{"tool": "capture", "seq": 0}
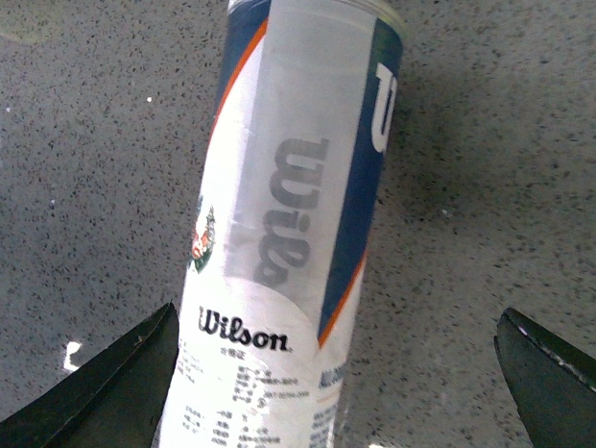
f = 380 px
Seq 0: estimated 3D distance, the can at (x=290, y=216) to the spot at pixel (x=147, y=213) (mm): 133
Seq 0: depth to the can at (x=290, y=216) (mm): 126
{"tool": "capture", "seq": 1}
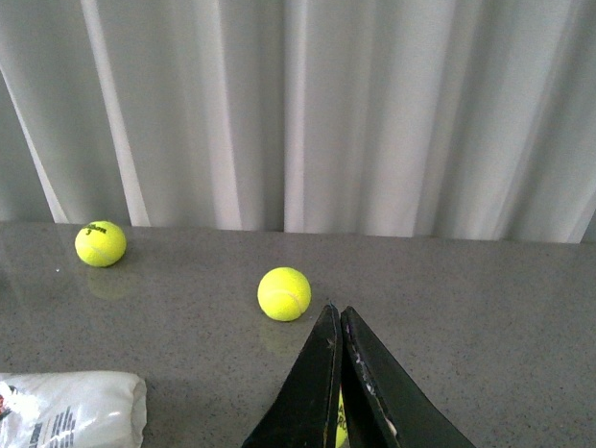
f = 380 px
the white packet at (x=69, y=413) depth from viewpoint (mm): 307
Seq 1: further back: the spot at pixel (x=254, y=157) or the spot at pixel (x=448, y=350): spot at pixel (x=254, y=157)
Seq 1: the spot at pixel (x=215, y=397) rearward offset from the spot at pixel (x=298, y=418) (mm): 330
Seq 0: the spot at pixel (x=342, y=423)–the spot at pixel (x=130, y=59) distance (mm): 245
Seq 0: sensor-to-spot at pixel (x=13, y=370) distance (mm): 249
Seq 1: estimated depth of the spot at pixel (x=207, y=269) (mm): 593
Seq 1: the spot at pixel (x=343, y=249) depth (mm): 659
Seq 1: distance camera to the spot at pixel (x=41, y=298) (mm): 527
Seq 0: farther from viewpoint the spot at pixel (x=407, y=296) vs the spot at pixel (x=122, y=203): spot at pixel (x=122, y=203)
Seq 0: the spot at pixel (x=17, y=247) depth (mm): 255
